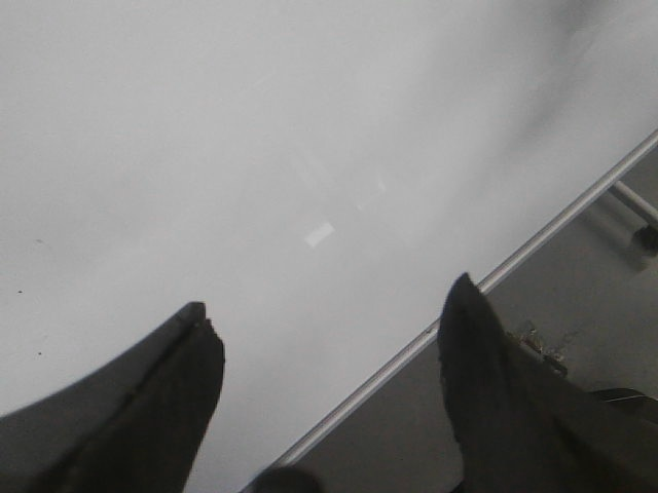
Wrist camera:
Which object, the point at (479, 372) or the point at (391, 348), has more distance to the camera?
point at (391, 348)
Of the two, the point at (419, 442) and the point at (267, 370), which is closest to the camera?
point at (267, 370)
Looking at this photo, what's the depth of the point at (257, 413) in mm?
391
